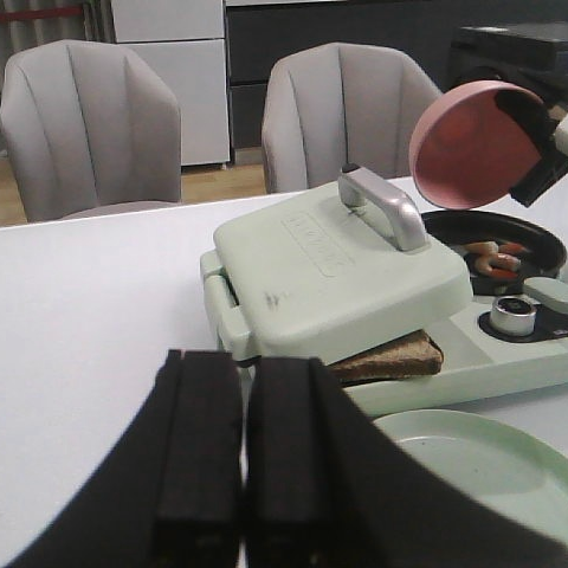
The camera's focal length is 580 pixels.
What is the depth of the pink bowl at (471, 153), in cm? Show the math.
Physical span ≈ 12.2 cm
Edge pixels: (476, 82), (476, 206)
Apparent span = 206 - 82 = 124 px
Distance from the camera = focal length · physical span / apparent span = 580 · 12.2 / 124 = 57.1 cm
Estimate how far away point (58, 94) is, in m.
1.606
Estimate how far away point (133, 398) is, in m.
0.512
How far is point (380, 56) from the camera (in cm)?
141.0
